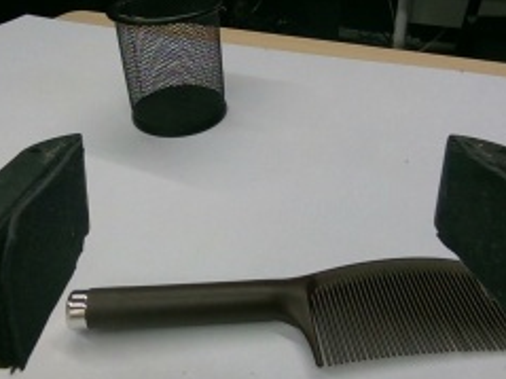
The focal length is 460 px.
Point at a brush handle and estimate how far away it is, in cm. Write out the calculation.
Position in the image: (236, 301)
Endpoints: (68, 310), (303, 299)
Size in the image = √((303 − 68)² + (310 − 299)²) = 235 px
Actual size ≈ 11.1 cm
Depth = focal length × actual size / size in the image = 460 × 11.1 / 235 = 21.7 cm
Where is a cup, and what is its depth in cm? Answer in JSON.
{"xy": [164, 20], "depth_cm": 32.2}
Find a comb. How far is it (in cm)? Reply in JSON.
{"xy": [405, 305], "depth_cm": 21.5}
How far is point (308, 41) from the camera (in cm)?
59.0
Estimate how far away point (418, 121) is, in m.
0.367
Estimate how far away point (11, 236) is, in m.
0.067
